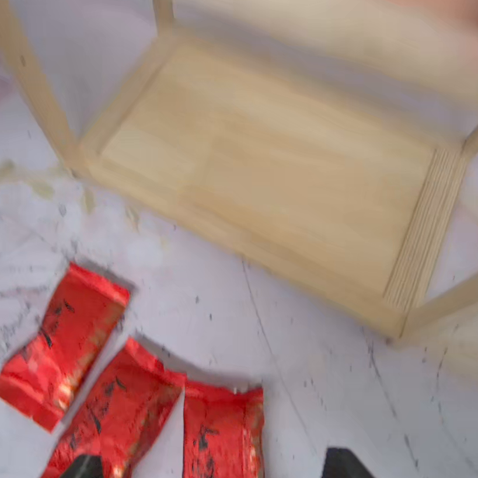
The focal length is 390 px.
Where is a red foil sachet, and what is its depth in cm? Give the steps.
Location: (115, 427)
Opposite edges: (76, 411), (148, 449)
Size in pixels = √((148 − 76)² + (449 − 411)²) = 81 px
Physical size ≈ 5.2 cm
Depth = focal length × physical size / size in pixels = 390 × 5.2 / 81 = 25.0 cm
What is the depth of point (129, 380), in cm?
26.8
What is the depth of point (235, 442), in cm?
25.0
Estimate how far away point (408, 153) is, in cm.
33.2
